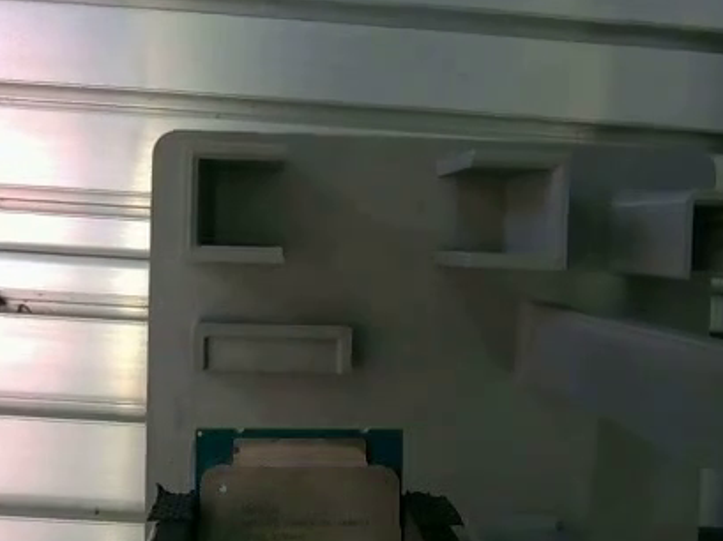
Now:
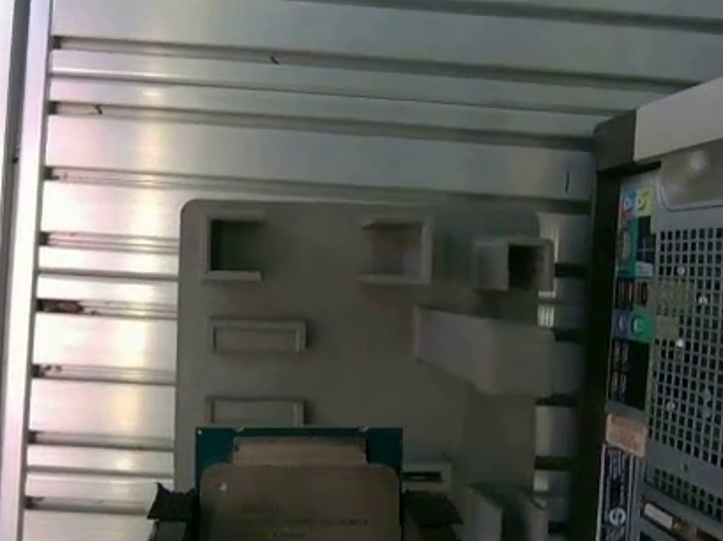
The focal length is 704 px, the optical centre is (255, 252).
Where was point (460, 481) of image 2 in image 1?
out of view
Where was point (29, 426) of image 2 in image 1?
out of view
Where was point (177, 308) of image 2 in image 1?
[149, 301]
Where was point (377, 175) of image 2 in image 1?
[463, 95]
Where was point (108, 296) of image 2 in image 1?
[43, 283]
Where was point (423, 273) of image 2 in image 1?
[553, 249]
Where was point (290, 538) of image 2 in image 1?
moved
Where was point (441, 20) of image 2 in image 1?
out of view
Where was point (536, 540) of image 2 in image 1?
out of view
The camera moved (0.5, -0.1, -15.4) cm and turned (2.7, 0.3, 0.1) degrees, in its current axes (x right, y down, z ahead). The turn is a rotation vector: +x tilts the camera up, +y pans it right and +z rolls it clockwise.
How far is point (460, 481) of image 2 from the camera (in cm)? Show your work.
Match in image 1: out of view, so can't triangulate
Depth by eye ≈ 42.1 cm
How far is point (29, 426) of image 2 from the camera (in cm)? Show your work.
Match in image 1: out of view, so can't triangulate
Depth by eye ≈ 41.9 cm
